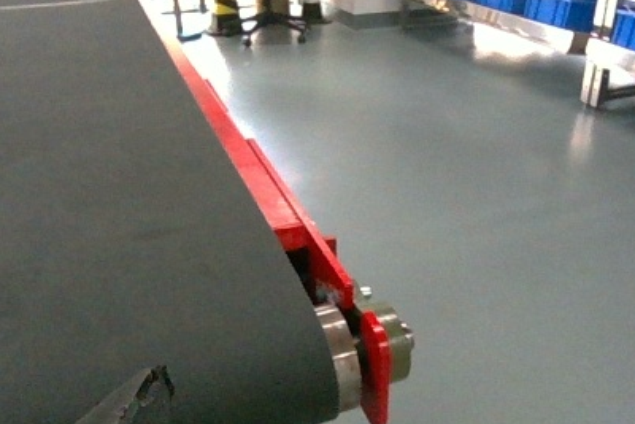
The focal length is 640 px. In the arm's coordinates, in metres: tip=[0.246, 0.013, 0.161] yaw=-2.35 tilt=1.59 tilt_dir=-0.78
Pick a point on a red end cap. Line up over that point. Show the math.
Red end cap: at (377, 364)
Spot straight below the gripper: below the picture
Error right in the picture ≈ -0.003 m
Error up in the picture ≈ 0.288 m
Picture right, in the arm's axes = (cos(yaw), sin(yaw)) = (cos(-2.35), sin(-2.35)) = (-0.703, -0.711)
Picture up, in the arm's axes = (-sin(yaw), cos(yaw)) = (0.711, -0.703)
Move = error right × picture right + error up × picture up = -0.003 × (-0.703, -0.711) + 0.288 × (0.711, -0.703) = (0.207, -0.200) m
New position = tip + move = (0.246, 0.013) + (0.207, -0.200) = (0.453, -0.187) m
Length of the move = √(0.207² + (-0.200)²) = 0.288 m
Already lined up (within 0.02 m)? 0.288 ≥ 0.02, so no
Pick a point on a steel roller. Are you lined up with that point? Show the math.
Steel roller: at (340, 351)
Spot straight below the gripper: below the picture
Error right in the picture ≈ -0.030 m
Error up in the picture ≈ 0.294 m
Picture right, in the arm's axes = (cos(yaw), sin(yaw)) = (cos(-2.35), sin(-2.35)) = (-0.703, -0.711)
Picture up, in the arm's axes = (-sin(yaw), cos(yaw)) = (0.711, -0.703)
Move = error right × picture right + error up × picture up = -0.030 × (-0.703, -0.711) + 0.294 × (0.711, -0.703) = (0.230, -0.185) m
New position = tip + move = (0.246, 0.013) + (0.230, -0.185) = (0.476, -0.172) m
Length of the move = √(0.230² + (-0.185)²) = 0.295 m
Lined up (within 0.02 m)? 0.295 ≥ 0.02, so no
